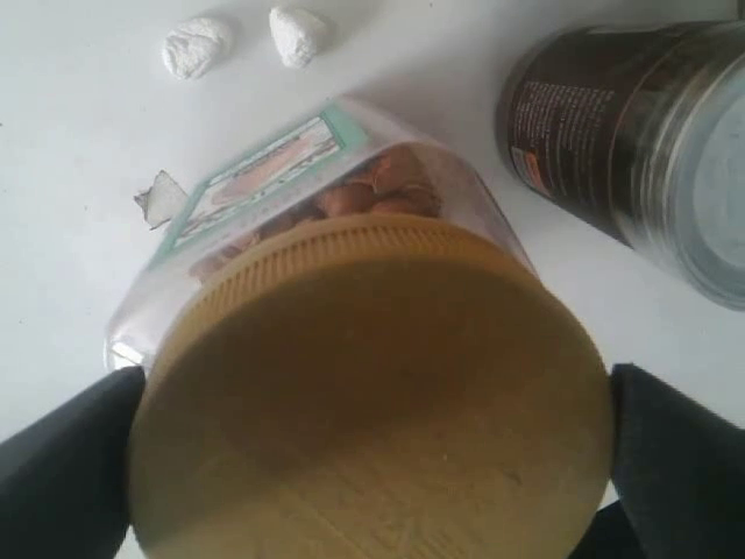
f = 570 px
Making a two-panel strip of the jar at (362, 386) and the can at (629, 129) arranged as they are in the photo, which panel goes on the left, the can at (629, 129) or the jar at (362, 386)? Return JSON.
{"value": "the jar"}

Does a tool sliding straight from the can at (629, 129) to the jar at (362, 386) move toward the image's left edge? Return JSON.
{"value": "yes"}

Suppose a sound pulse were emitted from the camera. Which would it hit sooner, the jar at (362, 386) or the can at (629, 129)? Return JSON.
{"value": "the jar"}

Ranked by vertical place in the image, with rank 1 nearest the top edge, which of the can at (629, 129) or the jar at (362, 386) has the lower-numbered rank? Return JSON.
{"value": "the can"}

